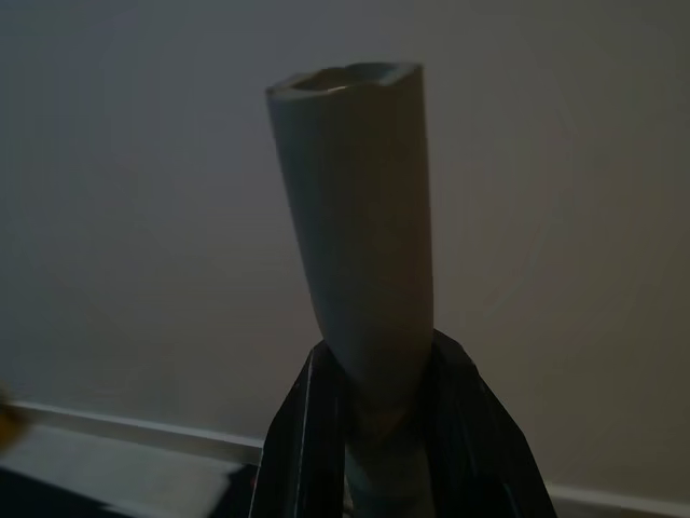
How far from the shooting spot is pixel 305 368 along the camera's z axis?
84 millimetres

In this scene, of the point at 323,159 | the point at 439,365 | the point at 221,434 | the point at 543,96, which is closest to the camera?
the point at 323,159

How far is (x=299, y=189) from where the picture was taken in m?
0.065

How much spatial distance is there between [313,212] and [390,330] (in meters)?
0.025

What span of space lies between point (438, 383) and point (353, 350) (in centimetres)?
1.7

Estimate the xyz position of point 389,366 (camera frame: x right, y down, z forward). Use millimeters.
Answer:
(8, 20, 79)

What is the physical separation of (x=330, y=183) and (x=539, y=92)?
0.349m

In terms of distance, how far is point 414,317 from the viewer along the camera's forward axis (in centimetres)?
7.6

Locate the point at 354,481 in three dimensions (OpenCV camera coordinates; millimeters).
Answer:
(2, 50, 96)

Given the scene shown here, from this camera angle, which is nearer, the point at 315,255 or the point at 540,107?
the point at 315,255

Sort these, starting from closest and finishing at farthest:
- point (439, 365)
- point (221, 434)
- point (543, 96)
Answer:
point (439, 365) < point (543, 96) < point (221, 434)

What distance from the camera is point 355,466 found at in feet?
0.307

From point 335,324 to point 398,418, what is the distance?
0.085 feet

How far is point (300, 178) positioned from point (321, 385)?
0.119 ft

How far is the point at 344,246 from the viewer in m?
0.066

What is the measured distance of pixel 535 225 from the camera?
0.411 m

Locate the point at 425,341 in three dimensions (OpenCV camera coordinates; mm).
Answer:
(15, 16, 82)

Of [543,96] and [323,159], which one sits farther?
[543,96]

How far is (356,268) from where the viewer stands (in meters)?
0.068

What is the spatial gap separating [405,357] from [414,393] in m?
0.011

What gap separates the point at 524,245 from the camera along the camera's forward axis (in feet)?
1.398

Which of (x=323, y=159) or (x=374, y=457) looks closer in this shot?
(x=323, y=159)

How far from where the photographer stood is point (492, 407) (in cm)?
7.2
